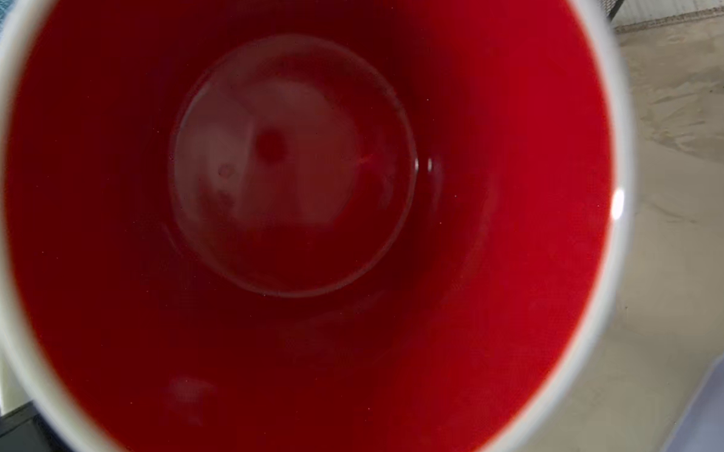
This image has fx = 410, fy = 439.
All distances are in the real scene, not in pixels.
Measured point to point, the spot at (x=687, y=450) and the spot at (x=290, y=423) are 31.2 centimeters apart.
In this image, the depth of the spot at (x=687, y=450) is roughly 28.3 centimeters.
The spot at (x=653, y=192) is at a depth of 39.1 centimeters.
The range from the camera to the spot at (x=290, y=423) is 7.1 centimeters.
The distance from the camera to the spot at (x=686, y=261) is 34.4 centimeters.
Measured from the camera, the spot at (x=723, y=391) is 28.7 centimeters away.
